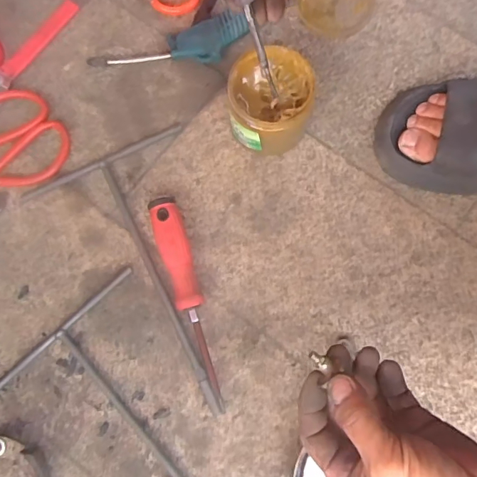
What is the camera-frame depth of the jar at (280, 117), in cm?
46.9
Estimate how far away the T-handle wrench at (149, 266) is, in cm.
46.3
